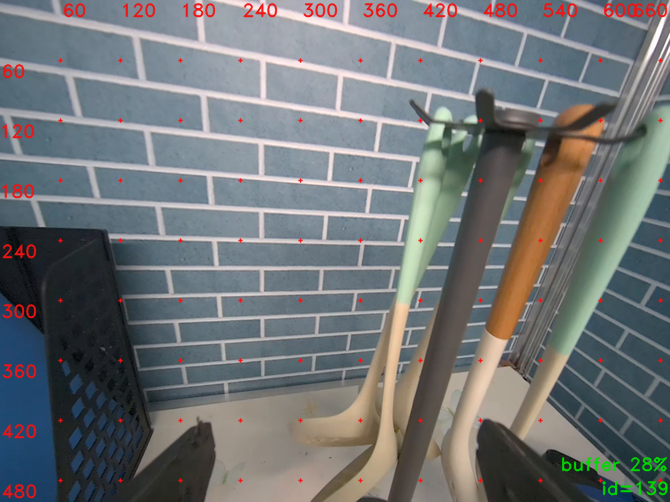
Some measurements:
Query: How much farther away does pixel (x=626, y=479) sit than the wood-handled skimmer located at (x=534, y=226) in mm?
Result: ~258mm
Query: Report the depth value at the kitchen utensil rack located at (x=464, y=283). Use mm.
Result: ~149mm
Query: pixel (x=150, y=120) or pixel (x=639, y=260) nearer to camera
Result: pixel (x=150, y=120)
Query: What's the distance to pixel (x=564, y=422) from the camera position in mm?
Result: ~477mm
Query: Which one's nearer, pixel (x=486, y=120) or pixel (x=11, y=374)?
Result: pixel (x=486, y=120)
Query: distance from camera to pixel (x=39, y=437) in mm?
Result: ~276mm
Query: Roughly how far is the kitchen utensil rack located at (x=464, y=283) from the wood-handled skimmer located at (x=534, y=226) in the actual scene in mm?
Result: ~46mm
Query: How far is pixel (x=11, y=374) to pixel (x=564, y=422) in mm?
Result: ~780mm
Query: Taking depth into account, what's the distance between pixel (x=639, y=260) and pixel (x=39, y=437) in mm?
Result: ~818mm
